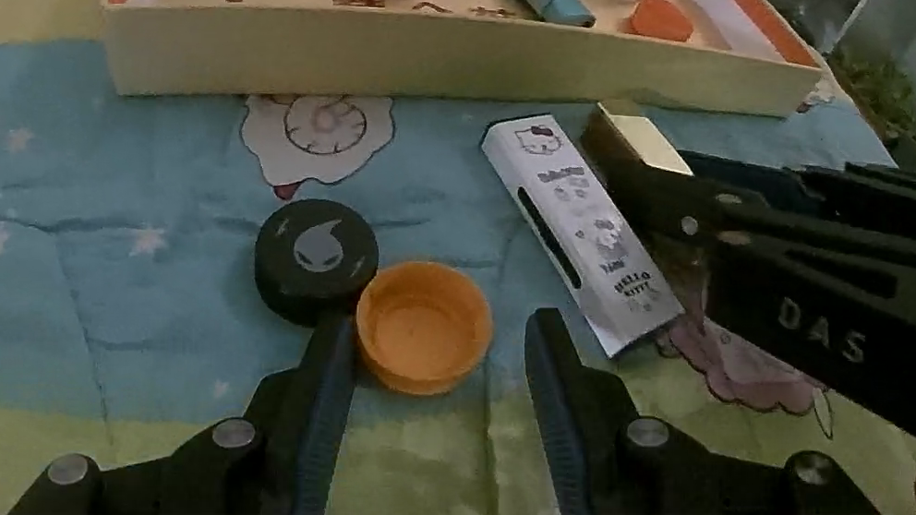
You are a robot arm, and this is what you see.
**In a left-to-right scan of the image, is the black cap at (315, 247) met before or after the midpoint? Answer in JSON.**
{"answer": "before"}

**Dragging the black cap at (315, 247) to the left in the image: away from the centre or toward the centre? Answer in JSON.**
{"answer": "away from the centre"}

